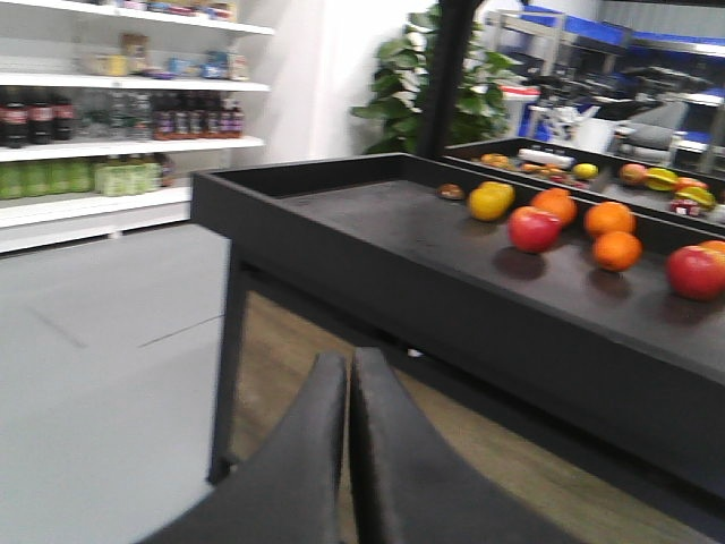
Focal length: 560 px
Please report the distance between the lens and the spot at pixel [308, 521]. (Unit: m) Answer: roughly 0.06 metres
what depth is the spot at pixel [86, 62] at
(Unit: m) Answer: roughly 2.60 metres
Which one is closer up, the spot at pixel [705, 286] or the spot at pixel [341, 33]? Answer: the spot at pixel [705, 286]
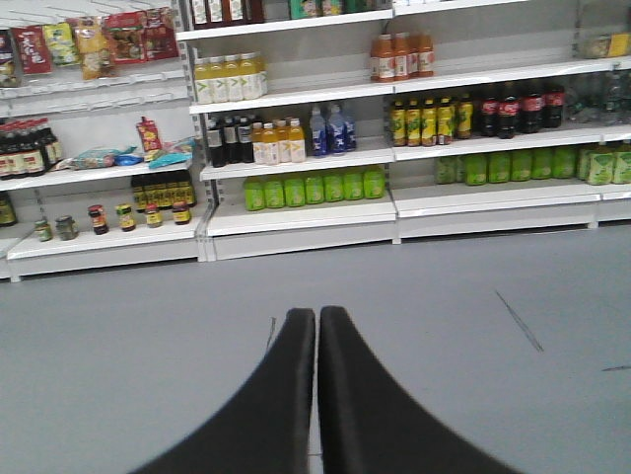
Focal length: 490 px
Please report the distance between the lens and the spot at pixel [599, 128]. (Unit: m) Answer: roughly 2.18 metres
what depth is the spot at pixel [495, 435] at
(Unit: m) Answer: roughly 1.22 metres
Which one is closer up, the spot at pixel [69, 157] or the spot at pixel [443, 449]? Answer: the spot at pixel [443, 449]
